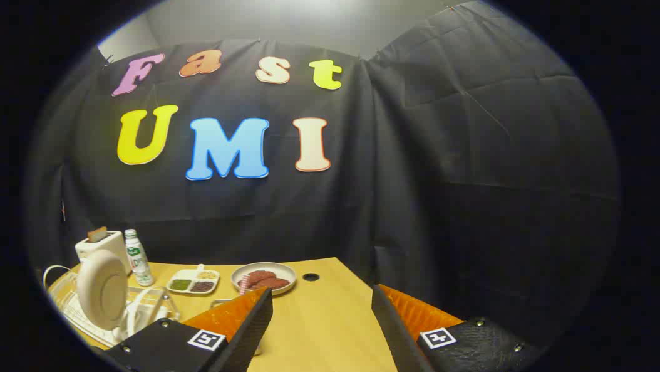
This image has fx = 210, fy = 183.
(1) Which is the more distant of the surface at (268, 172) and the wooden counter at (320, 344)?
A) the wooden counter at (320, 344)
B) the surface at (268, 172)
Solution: B
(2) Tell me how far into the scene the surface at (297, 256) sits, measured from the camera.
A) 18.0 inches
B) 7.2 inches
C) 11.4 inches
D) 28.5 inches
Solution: D
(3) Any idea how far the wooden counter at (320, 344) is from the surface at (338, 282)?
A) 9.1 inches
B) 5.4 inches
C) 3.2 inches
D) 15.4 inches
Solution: A
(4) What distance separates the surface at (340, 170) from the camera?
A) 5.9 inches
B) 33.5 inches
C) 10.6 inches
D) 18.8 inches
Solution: B
